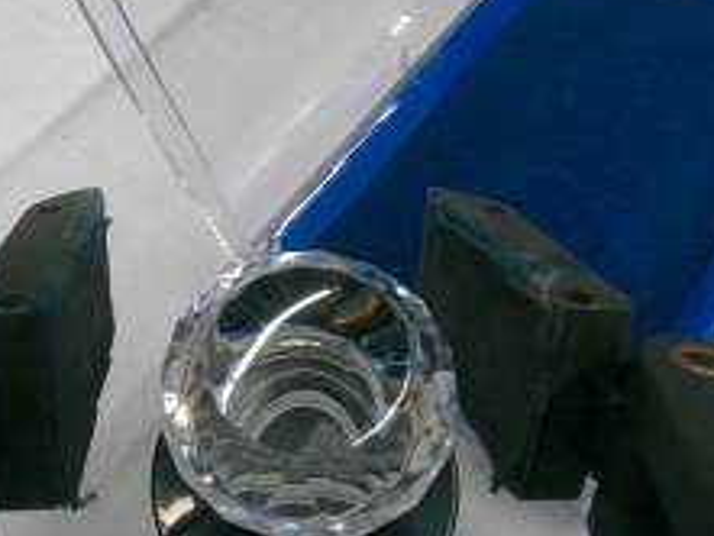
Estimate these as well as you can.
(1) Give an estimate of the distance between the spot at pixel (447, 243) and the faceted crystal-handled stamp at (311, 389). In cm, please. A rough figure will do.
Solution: About 3 cm, straight-line.
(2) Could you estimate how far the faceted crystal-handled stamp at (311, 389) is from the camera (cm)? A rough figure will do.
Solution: That's 9 cm.
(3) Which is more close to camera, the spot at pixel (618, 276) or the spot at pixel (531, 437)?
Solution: The spot at pixel (531, 437) is closer to the camera.
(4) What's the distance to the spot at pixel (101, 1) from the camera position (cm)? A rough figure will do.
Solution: Depth: 20 cm.
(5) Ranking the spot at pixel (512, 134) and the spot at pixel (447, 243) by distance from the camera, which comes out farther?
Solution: My answer is the spot at pixel (512, 134).
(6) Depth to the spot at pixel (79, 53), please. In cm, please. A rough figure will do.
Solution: About 19 cm from the camera.
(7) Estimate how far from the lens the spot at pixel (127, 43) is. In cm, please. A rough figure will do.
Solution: Looks like 20 cm.
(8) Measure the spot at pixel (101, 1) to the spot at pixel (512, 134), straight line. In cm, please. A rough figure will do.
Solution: Around 13 cm.
